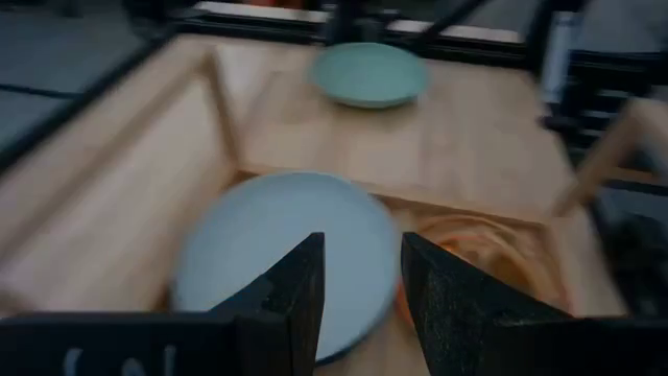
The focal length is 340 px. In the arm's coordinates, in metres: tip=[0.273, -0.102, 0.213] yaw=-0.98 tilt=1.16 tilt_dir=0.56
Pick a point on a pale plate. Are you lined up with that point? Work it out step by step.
Pale plate: pixel (270, 251)
Spot straight below the gripper: below the picture
Offset right in the picture ≈ -0.063 m
Offset up in the picture ≈ 0.140 m
Picture right, in the arm's axes = (cos(yaw), sin(yaw)) = (cos(-0.98), sin(-0.98)) = (0.557, -0.830)
Picture up, in the arm's axes = (-sin(yaw), cos(yaw)) = (0.830, 0.557)
Move = offset right * picture right + offset up * picture up = -0.063 * (0.557, -0.830) + 0.140 * (0.830, 0.557) = (0.081, 0.130) m
Target = tip + move = (0.273, -0.102) + (0.081, 0.130) = (0.354, 0.028) m
Length of the move = sqrt(0.081^2 + 0.130^2) = 0.153 m
Lined up (within 0.02 m)? 0.153 >= 0.02, so no
